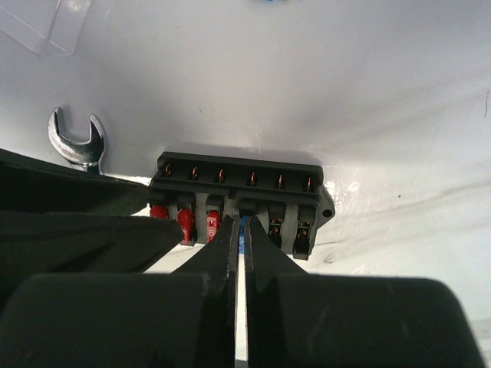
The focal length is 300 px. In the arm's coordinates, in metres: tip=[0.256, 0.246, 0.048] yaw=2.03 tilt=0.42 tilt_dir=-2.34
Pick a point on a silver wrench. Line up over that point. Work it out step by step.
Silver wrench: at (84, 155)
Going straight down, the gripper lands at: (240, 210)
Error right in the picture ≈ -0.098 m
Error up in the picture ≈ 0.018 m
Picture right, in the arm's axes = (cos(yaw), sin(yaw)) = (cos(2.03), sin(2.03)) = (-0.443, 0.896)
Picture up, in the arm's axes = (-sin(yaw), cos(yaw)) = (-0.896, -0.443)
Move = error right * picture right + error up * picture up = -0.098 * (-0.443, 0.896) + 0.018 * (-0.896, -0.443) = (0.027, -0.096) m
Target = tip + move = (0.256, 0.246) + (0.027, -0.096) = (0.283, 0.150) m
Length of the move = sqrt(0.027^2 + (-0.096)^2) = 0.100 m
Lined up before moving (within 0.02 m)? 0.100 >= 0.02, so no
